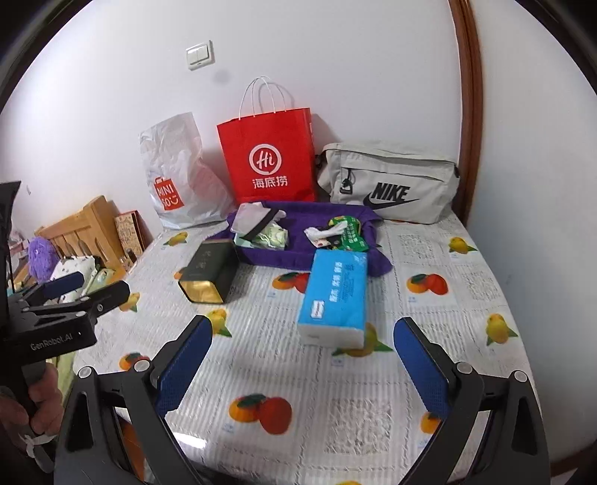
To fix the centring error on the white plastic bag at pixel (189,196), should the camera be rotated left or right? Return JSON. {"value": "left"}
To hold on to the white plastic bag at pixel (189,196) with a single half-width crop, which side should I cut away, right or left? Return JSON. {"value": "right"}
